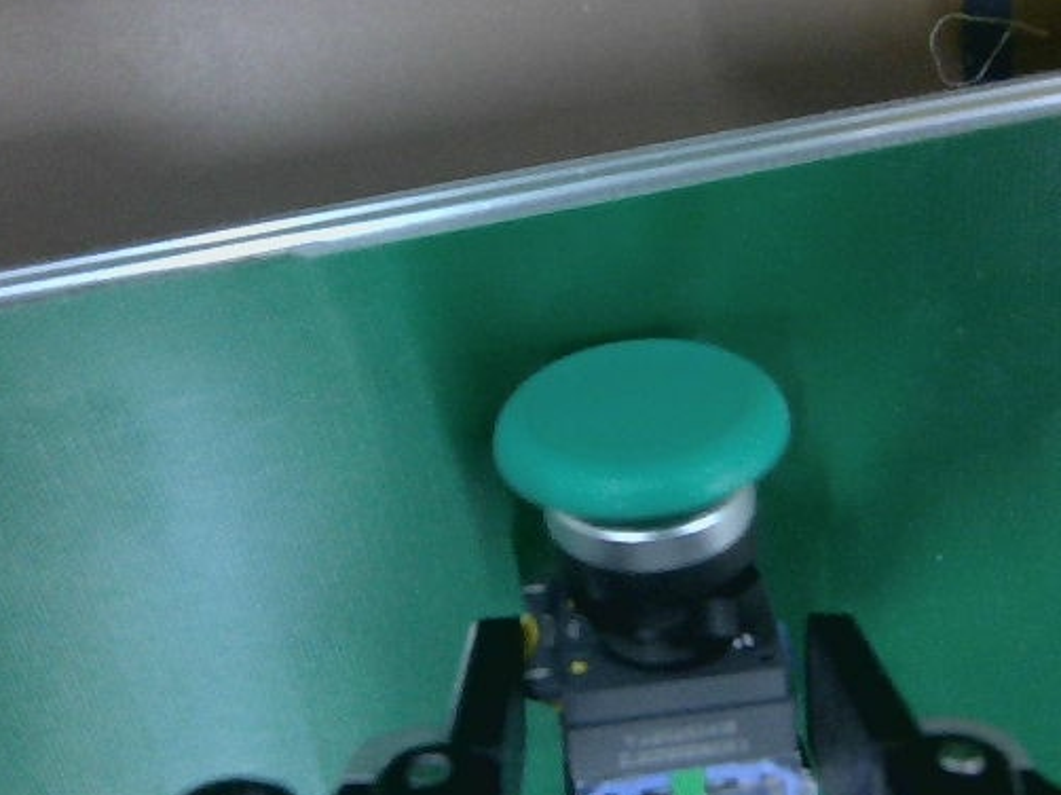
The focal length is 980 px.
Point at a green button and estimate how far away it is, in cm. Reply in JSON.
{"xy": [633, 430], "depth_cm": 13.2}
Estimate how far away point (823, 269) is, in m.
0.146
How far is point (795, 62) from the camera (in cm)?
20.4
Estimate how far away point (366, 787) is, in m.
0.107
